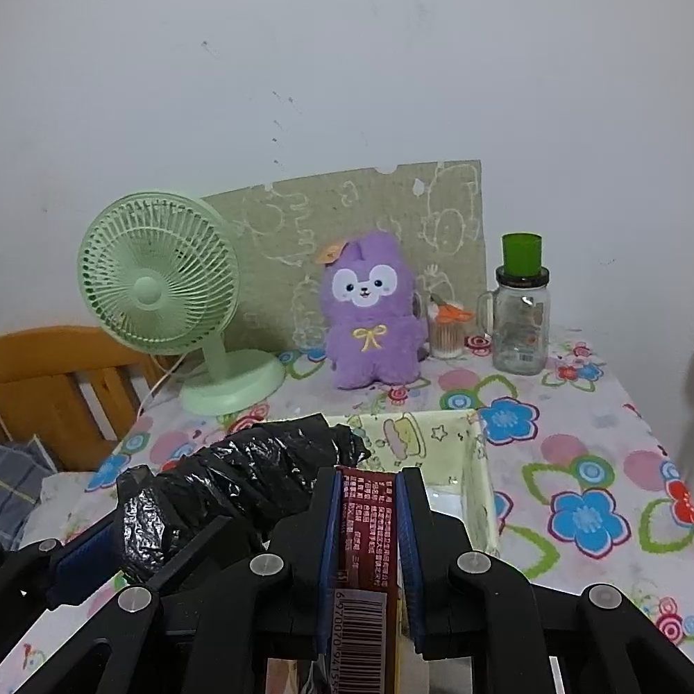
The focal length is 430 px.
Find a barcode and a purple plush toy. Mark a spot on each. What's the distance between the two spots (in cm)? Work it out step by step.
Barcode: at (356, 673), depth ≈ 8.3 cm
Purple plush toy: at (375, 334), depth ≈ 56.4 cm
Difference across the image ≈ 12.3 cm
Depth difference = 56.4 − 8.3 = 48.1 cm
Distance = √(difference across the image² + depth difference²) = √(12.3² + 48.1²) = 49.6 cm
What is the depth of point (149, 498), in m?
0.129
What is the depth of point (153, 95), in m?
0.516
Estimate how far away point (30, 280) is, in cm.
67.9
